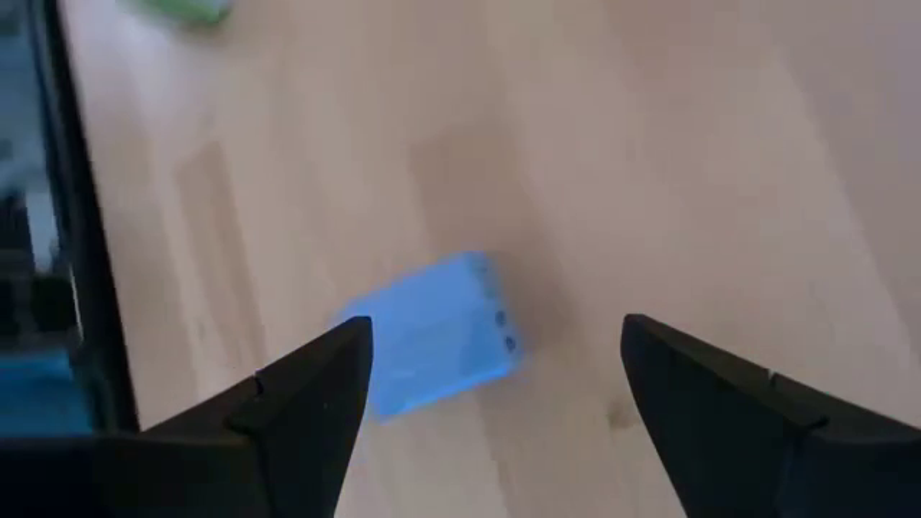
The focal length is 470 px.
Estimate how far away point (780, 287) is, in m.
0.155
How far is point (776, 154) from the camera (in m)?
0.156
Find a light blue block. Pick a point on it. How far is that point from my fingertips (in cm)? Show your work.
Where the fingertips would meet: pixel (503, 336), depth ~ 10.9 cm
Light blue block: pixel (446, 333), depth ~ 16.4 cm
Ahead = object depth - fingertip depth = 16.4 - 10.9 = 5.5 cm
Right of the fingertips ~ -1.5 cm
Down from the fingertips ~ 0.8 cm
Straight-line distance = sqrt(ahead**2 + right**2 + down**2) = sqrt(5.5**2 + (-1.5)**2 + 0.8**2) = 5.8 cm
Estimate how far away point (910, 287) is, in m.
0.144
